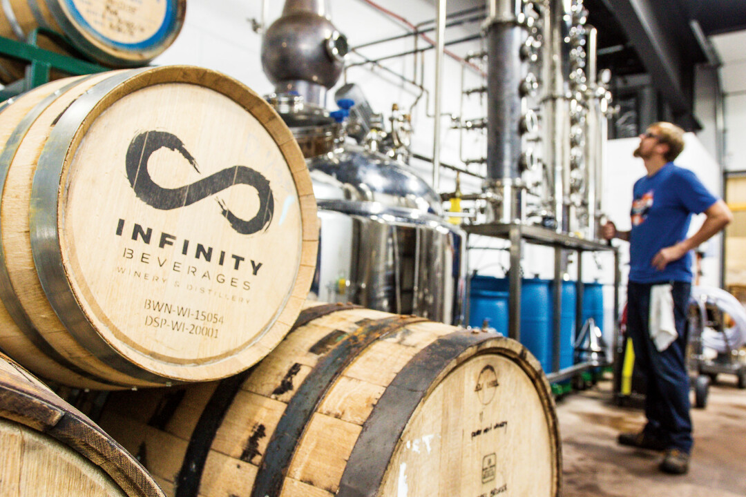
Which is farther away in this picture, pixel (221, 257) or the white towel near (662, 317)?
The farther one is the white towel near (662, 317).
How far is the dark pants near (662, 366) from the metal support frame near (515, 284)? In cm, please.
I get 89.5 cm.
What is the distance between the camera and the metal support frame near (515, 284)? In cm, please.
Roughly 421.5 cm from the viewpoint.
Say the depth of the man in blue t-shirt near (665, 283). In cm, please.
Approximately 394.0 cm.
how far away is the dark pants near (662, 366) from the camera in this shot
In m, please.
Roughly 3.912 m from the viewpoint.
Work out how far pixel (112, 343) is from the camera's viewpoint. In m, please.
Looks like 1.878 m.
